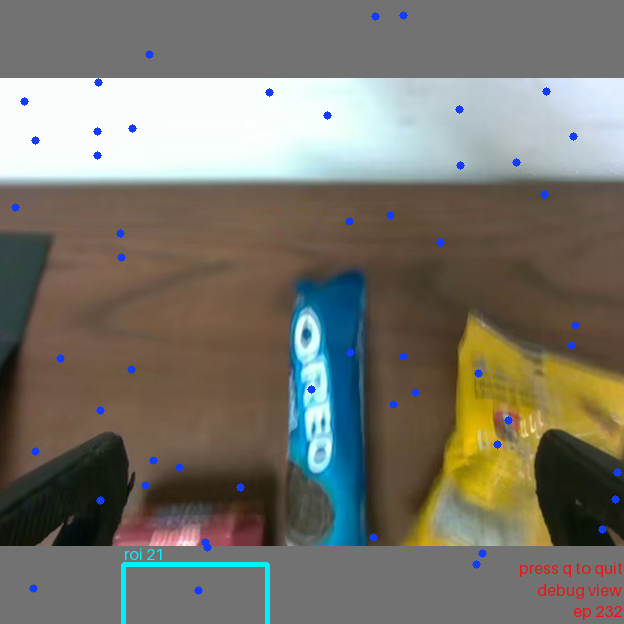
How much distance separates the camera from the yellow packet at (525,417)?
The yellow packet at (525,417) has a depth from the camera of 22.5 centimetres.
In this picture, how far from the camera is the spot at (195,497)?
The depth of the spot at (195,497) is 24.6 centimetres.
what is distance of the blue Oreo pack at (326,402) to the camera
The camera depth at the blue Oreo pack at (326,402) is 21.7 centimetres.
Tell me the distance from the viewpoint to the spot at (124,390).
The camera depth at the spot at (124,390) is 26.6 centimetres.
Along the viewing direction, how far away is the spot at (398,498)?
In this image, the depth of the spot at (398,498) is roughly 24.2 centimetres.
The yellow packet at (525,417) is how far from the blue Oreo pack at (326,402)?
The segment joining the blue Oreo pack at (326,402) and the yellow packet at (525,417) has a length of 11.0 centimetres.
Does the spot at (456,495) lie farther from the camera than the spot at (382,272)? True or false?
False
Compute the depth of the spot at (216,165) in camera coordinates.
Seen from the camera, the spot at (216,165) lies at a depth of 29.5 centimetres.
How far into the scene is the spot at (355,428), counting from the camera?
Measured from the camera, the spot at (355,428) is 21.9 centimetres away.
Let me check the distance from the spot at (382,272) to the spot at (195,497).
The 3D distance between the spot at (382,272) and the spot at (195,497) comes to 18.1 centimetres.
